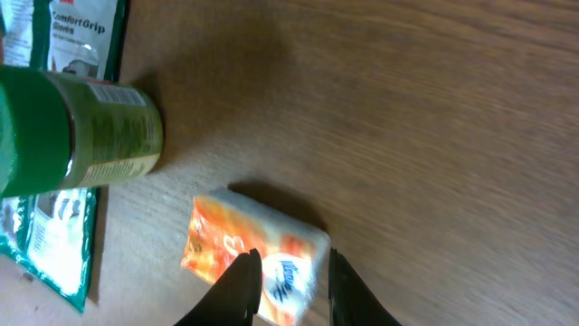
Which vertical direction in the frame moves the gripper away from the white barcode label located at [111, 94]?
down
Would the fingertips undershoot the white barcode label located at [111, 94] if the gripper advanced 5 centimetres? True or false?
true
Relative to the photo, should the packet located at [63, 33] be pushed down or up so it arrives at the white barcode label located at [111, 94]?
down
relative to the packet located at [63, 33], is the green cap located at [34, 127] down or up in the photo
down
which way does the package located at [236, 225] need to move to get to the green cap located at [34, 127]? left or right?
left
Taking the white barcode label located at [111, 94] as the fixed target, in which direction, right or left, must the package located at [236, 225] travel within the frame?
left
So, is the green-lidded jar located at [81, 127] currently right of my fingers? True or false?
false
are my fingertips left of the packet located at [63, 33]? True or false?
false
